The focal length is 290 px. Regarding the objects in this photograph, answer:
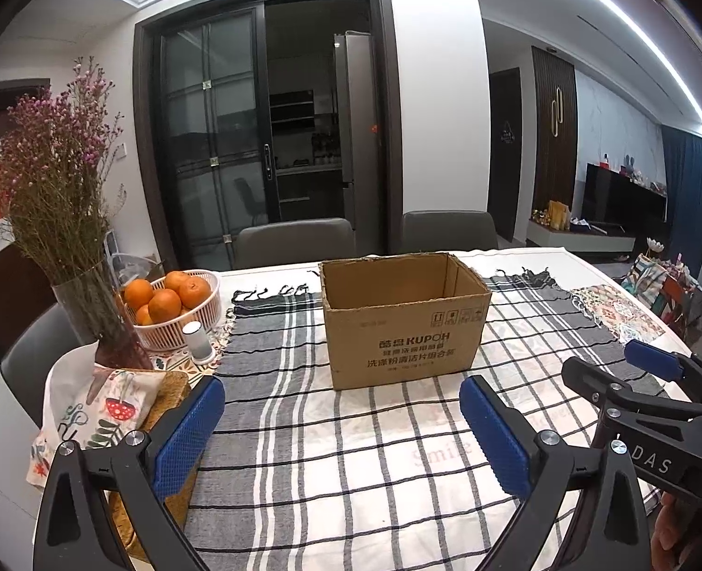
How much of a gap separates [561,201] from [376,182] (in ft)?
7.499

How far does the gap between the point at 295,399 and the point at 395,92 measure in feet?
5.115

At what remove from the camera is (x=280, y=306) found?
632mm

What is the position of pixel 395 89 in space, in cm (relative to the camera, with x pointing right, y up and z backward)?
(25.1, 107.3, -129.3)

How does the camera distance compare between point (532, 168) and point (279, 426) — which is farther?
point (532, 168)

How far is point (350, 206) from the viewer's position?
72.84 inches

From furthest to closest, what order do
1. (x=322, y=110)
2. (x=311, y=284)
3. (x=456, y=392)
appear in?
(x=322, y=110) → (x=311, y=284) → (x=456, y=392)

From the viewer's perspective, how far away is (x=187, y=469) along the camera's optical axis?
70mm

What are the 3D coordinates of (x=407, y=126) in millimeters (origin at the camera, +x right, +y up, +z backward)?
(320, 888, -1404)

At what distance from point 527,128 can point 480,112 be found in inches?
60.58

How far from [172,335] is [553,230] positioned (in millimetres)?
2995

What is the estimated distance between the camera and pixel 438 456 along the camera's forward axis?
11.98 inches

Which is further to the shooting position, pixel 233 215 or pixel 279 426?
pixel 233 215

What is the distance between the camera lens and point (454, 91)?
1310 mm

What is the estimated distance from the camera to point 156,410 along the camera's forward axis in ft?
0.856

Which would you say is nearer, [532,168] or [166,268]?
[166,268]

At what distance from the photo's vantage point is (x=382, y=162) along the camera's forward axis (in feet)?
5.348

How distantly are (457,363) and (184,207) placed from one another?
1.794 metres

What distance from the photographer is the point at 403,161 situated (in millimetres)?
1501

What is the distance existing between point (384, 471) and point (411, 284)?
0.318m

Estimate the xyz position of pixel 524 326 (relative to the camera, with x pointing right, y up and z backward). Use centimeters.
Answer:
(36.8, -8.3, -52.3)

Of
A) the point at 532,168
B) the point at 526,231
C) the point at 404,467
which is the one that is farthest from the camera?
the point at 526,231

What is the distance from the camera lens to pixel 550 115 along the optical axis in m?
1.979
